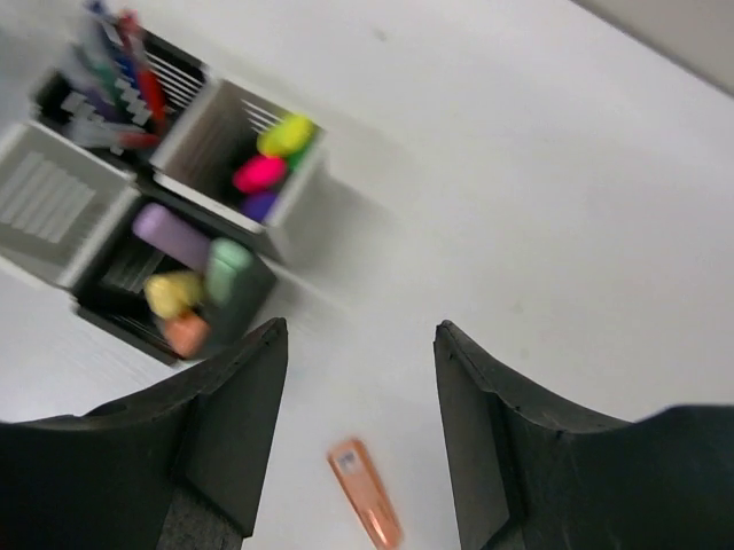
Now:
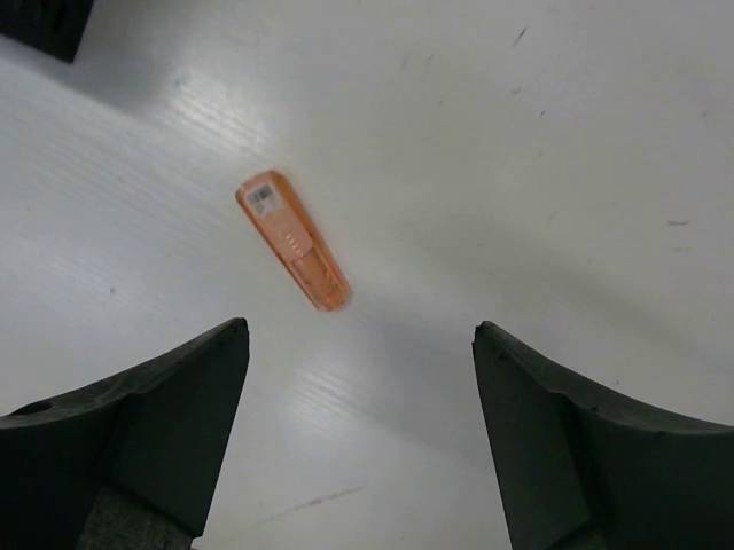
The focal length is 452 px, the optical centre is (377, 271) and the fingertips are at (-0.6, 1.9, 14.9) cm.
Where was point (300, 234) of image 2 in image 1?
[371, 489]
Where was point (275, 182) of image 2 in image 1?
[356, 449]
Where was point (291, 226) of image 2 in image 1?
[365, 483]
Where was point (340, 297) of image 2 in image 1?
[395, 541]
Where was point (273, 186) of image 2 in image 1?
[355, 452]
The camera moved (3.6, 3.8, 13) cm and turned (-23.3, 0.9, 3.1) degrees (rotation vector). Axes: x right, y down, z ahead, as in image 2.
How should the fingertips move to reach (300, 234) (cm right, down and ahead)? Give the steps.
Same point in image 1: (371, 489)
Lens distortion: small
Corrected for the turn = (371, 489) rotated by (23.3, -0.9, -3.1) degrees = (371, 291)
Disparity in x = 371 - 300 = 71 px
Pixels from centre = 371 - 377 = -6 px
Depth = (focal length * move right - pixels from centre * move ahead) / disparity = (452 * 3.6 - (-6) * 13) / 71 = (1627.2 - (-78)) / 71 = 1705.2 / 71 = 24.0 cm
Right of the camera = (x - centre x) * depth / focal length = (300 - 377) * 24.0 / 452 = -4.1 cm
Down from the camera = (y - centre y) * depth / focal length = (234 - 271) * 24.0 / 452 = -2.0 cm
From the fingertips = (right, down, depth) - fingertips = (-4.1, -2.0, 24.0) - (-0.6, 1.9, 14.9) = (-3.5, -3.9, 9.1) cm
Would closing now pinch that exact spot? no
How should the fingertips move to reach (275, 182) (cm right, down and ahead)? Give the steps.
Same point in image 1: (356, 449)
Lens distortion: small
Corrected for the turn = (356, 449) rotated by (23.3, -0.9, -3.1) degrees = (355, 258)
Disparity in x = 355 - 275 = 80 px
Pixels from centre = 355 - 377 = -22 px
Depth = (focal length * move right - pixels from centre * move ahead) / disparity = (452 * 3.6 - (-22) * 13) / 80 = (1627.2 - (-286)) / 80 = 1913.2 / 80 = 23.9 cm
Right of the camera = (x - centre x) * depth / focal length = (275 - 377) * 23.9 / 452 = -5.4 cm
Down from the camera = (y - centre y) * depth / focal length = (182 - 271) * 23.9 / 452 = -4.7 cm
From the fingertips = (right, down, depth) - fingertips = (-5.4, -4.7, 23.9) - (-0.6, 1.9, 14.9) = (-4.8, -6.6, 9.0) cm
Would closing now pinch that exact spot? no
